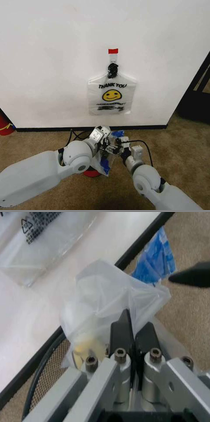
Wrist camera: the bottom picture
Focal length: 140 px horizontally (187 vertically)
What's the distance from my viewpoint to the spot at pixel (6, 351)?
The z-distance from the camera to the spot at pixel (6, 351) is 16.6 inches.
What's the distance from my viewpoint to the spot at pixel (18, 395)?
The z-distance from the camera to the spot at pixel (18, 395) is 21.2 inches.
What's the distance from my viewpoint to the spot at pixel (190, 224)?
The z-distance from the camera to the spot at pixel (190, 224) is 20.9 inches.
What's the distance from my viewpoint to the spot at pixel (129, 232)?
The z-distance from the camera to the spot at pixel (129, 232) is 18.7 inches.
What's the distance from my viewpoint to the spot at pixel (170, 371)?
The z-distance from the camera to the spot at pixel (170, 371) is 2.8 inches.
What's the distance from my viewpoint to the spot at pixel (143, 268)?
The z-distance from the camera to the spot at pixel (143, 268) is 8.4 inches.
